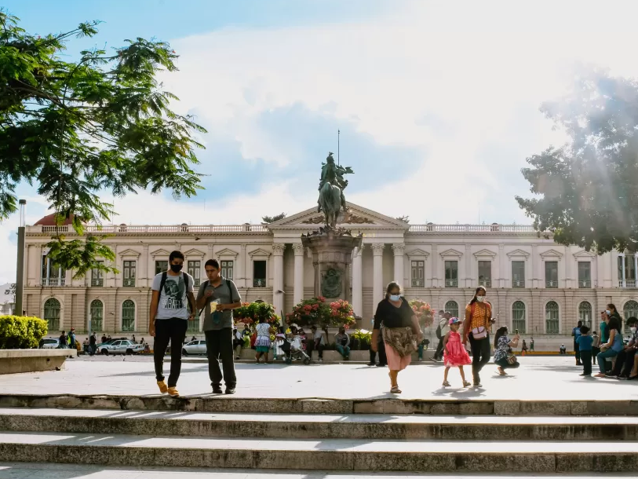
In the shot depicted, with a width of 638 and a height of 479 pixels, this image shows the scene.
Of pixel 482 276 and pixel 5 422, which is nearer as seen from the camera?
pixel 5 422

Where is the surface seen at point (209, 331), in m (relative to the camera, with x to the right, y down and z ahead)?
(-1.19, 1.00, 8.68)

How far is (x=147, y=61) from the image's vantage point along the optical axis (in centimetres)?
1079

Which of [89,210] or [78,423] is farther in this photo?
[89,210]

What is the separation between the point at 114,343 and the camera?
54618mm

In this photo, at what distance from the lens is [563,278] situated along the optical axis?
6538 cm

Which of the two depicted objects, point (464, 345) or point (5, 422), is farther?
point (464, 345)

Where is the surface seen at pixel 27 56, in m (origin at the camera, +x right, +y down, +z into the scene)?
(-3.63, -2.28, 10.00)

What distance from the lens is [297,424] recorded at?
260 inches

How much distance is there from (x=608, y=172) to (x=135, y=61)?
19.8m

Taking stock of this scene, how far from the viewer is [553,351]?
2291 inches

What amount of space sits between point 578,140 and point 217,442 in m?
23.9

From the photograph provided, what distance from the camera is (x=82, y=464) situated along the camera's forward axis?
5950 mm

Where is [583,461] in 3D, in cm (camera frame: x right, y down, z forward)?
(193, 162, 583)

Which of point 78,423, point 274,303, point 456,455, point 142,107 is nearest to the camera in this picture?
point 456,455

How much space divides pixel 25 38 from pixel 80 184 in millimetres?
2036

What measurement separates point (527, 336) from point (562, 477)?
6017 cm

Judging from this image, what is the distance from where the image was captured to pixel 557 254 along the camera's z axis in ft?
215

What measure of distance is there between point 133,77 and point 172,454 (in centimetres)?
611

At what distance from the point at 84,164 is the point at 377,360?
13051mm

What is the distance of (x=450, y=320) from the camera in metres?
15.7

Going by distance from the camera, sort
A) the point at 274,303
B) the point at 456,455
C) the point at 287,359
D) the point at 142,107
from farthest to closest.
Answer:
the point at 274,303 > the point at 287,359 > the point at 142,107 > the point at 456,455

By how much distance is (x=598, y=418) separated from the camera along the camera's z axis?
23.5ft
